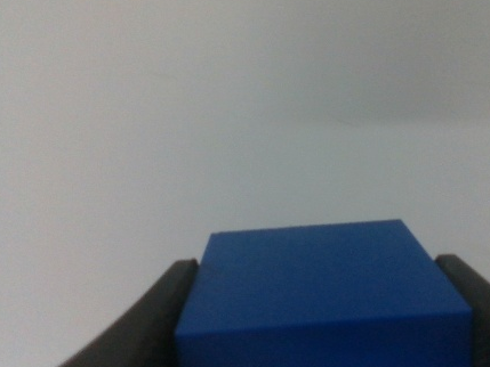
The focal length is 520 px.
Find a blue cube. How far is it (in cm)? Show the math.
Location: (321, 299)
Endpoints: (189, 297), (460, 297)
Apparent span = 460 − 189 = 271 px
Physical span ≈ 5.4 cm
Depth = focal length × physical span ÷ apparent span = 520 × 5.4 ÷ 271 = 10.4 cm
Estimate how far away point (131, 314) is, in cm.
9.4
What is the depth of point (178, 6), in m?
0.210
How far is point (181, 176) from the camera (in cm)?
22.3
